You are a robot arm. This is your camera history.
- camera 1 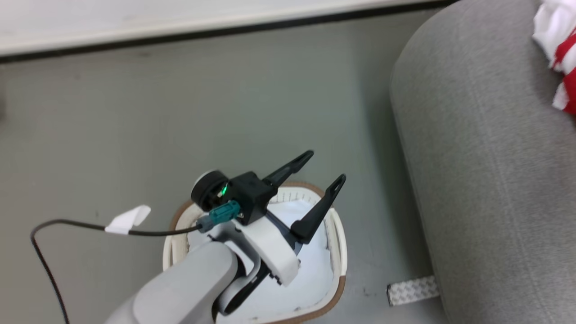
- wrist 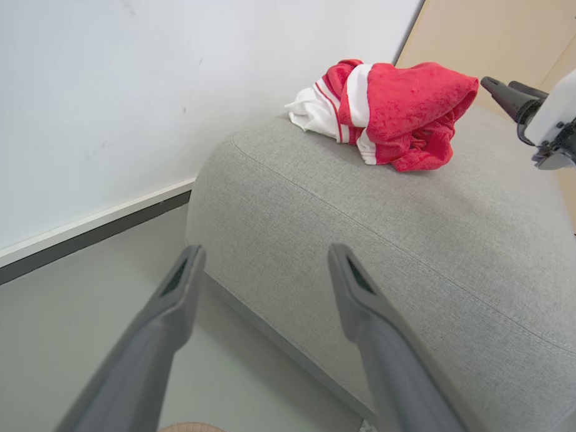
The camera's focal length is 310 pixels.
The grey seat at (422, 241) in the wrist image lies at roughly 14.2 inches from the camera.
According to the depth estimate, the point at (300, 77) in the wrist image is 37.2 inches from the camera.
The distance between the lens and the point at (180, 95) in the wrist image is 23.7 inches.
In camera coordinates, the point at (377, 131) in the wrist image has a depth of 15.4 inches.
